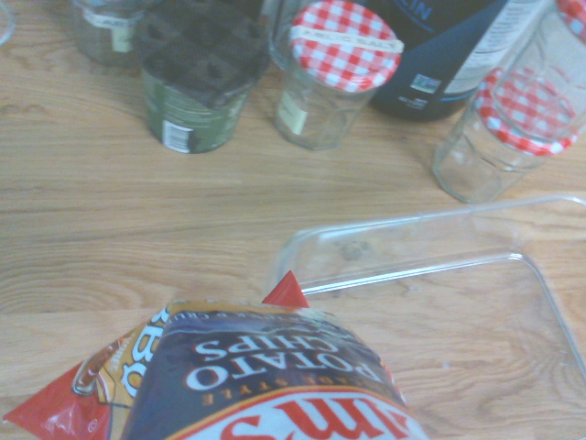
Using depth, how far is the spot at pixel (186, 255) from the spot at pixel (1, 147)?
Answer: 155 mm
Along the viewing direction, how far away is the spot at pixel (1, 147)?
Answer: 406 mm
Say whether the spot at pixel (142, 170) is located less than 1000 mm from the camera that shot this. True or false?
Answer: True
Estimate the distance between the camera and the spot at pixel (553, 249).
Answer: 492 mm
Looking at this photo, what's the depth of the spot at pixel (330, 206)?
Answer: 456 mm
